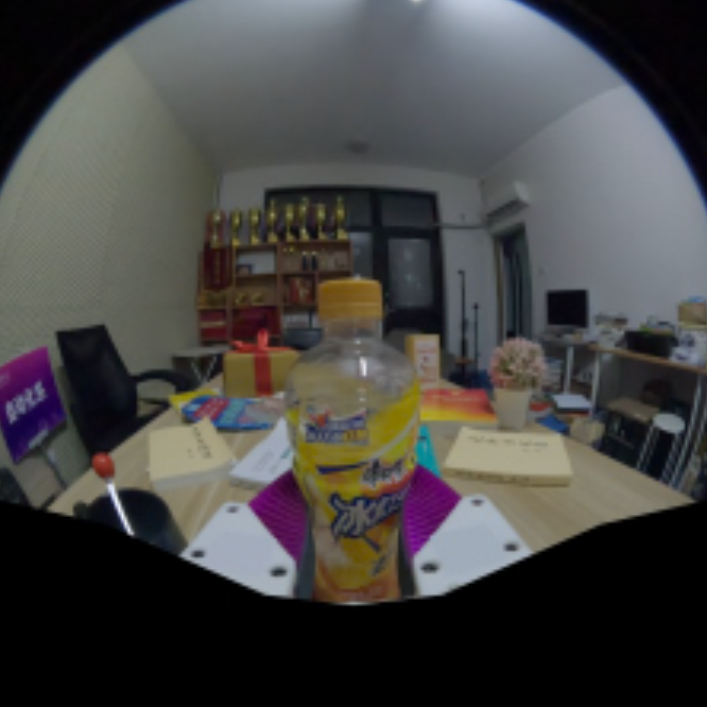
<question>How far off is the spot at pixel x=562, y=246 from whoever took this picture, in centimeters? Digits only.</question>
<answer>199.8</answer>
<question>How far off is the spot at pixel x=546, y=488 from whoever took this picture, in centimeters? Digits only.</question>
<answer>24.7</answer>
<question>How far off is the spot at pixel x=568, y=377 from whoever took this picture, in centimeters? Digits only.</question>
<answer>185.9</answer>
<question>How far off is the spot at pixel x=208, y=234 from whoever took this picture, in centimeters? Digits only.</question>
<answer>279.4</answer>
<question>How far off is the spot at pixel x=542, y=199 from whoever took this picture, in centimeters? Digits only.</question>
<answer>208.3</answer>
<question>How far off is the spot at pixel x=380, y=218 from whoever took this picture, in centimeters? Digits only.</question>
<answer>329.5</answer>
